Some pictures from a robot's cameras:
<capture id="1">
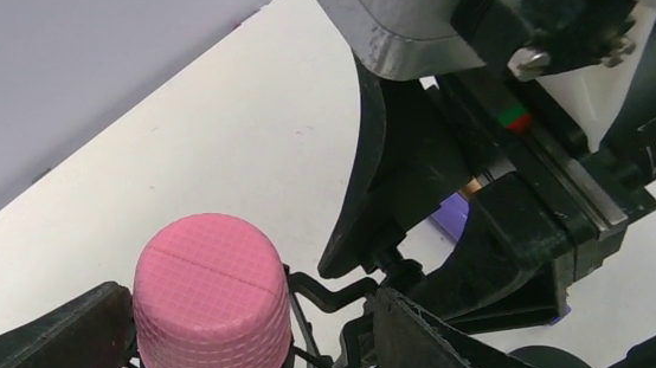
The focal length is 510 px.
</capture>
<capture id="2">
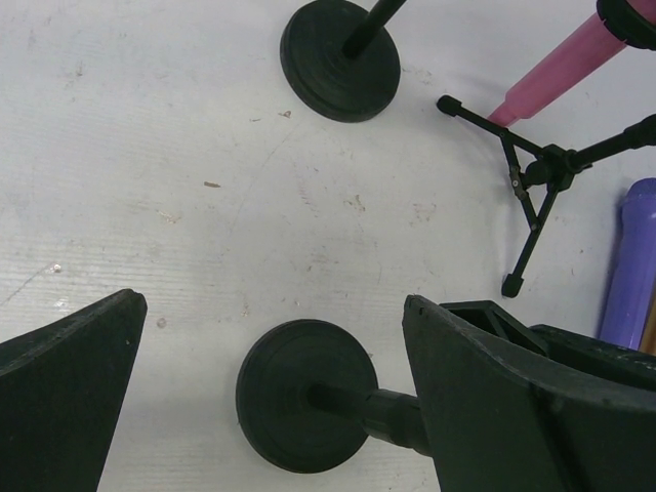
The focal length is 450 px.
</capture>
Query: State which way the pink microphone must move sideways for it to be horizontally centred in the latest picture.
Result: Left.
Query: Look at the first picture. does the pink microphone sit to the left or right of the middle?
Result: Left.
